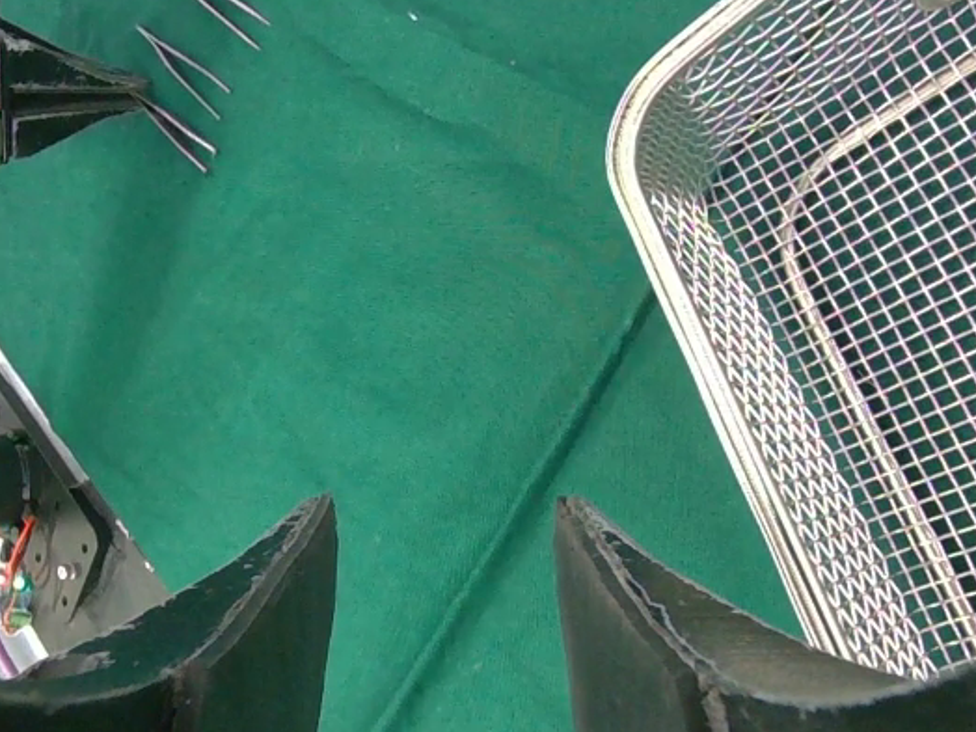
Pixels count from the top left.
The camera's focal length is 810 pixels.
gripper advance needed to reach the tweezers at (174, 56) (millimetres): 337
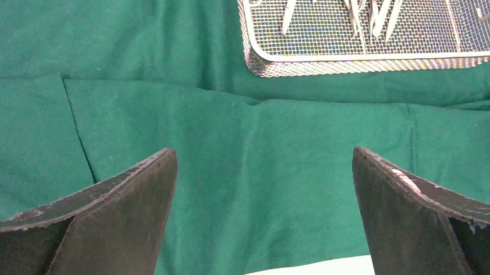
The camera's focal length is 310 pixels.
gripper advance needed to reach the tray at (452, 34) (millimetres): 297
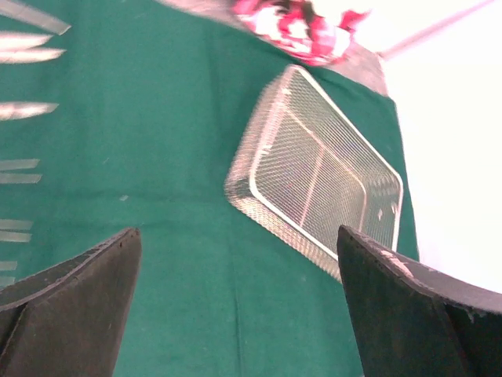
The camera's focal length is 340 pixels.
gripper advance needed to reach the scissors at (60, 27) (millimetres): 302
